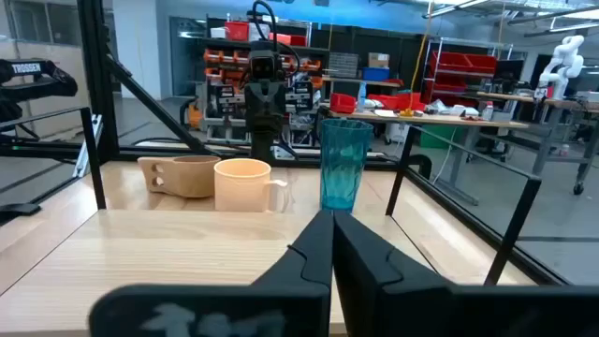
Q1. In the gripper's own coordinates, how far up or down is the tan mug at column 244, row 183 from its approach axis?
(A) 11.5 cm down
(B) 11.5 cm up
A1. A

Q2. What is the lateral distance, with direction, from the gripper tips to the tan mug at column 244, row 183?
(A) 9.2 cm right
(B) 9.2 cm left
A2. B

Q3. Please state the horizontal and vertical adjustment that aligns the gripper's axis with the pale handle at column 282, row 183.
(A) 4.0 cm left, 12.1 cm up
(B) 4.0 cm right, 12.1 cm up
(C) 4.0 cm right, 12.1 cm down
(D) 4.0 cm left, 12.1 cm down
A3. D

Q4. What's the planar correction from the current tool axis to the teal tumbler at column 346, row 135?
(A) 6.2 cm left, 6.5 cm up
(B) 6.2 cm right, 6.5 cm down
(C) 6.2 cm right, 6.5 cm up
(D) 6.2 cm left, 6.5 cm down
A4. B

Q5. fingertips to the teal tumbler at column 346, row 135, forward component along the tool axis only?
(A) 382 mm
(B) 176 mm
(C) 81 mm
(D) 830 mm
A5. A

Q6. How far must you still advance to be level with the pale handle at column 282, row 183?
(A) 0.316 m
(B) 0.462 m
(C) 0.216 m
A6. A

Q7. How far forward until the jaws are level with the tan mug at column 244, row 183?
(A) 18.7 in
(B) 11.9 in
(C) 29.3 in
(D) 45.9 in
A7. B

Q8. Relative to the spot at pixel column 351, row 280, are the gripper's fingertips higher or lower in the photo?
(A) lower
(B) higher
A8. B

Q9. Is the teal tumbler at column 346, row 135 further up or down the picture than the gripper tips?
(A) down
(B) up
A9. B

